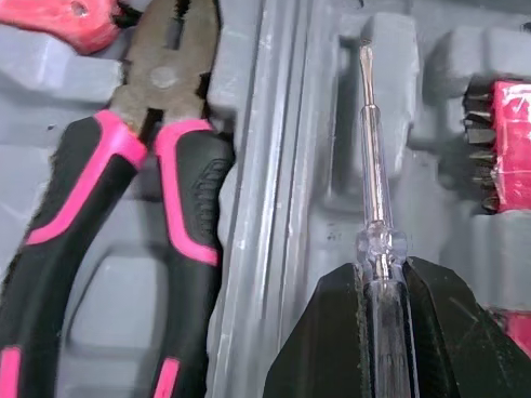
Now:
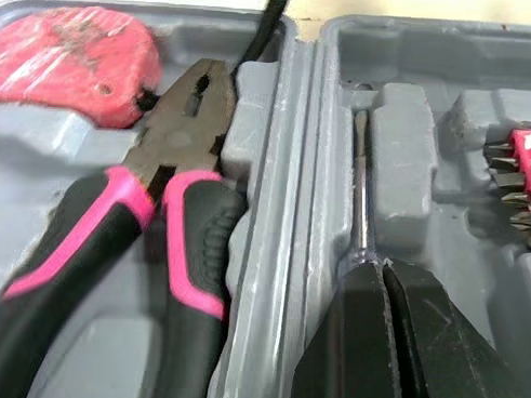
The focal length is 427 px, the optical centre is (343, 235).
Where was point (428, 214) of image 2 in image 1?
[400, 171]
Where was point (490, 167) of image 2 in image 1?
[466, 118]
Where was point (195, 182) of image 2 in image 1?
[185, 133]
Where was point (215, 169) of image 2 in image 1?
[203, 113]
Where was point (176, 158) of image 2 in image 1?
[163, 100]
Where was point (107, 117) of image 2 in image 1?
[86, 41]
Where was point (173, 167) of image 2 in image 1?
[161, 110]
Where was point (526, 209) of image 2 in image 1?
[489, 169]
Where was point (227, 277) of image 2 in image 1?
[219, 229]
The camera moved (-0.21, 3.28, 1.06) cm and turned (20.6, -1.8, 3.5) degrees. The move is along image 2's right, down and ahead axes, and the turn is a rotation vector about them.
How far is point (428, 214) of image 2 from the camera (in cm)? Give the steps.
Same point in image 1: (400, 171)
Lens distortion: small
With the camera's turn undone = (400, 171) rotated by (-20.6, 1.8, -3.5) degrees = (415, 322)
Shift in y = 322 − 214 = 108 px
Pixels from centre = 322 − 235 = 87 px
Depth = (focal length × move down − pixels from centre × move ahead) ÷ shift = (427 × 3.28 − 87 × 1.06) ÷ 108 = (1400.56 − 92.22) ÷ 108 = 1308.34 ÷ 108 = 12.1 cm
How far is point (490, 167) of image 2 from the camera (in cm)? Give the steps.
Same point in image 1: (466, 118)
Lens distortion: small
With the camera's turn undone = (466, 118) rotated by (-20.6, 1.8, -3.5) degrees = (474, 267)
Shift in y = 267 − 167 = 100 px
Pixels from centre = 267 − 235 = 32 px
Depth = (focal length × move down − pixels from centre × move ahead) ÷ shift = (427 × 3.28 − 32 × 1.06) ÷ 100 = (1400.56 − 33.92) ÷ 100 = 1366.64 ÷ 100 = 13.7 cm
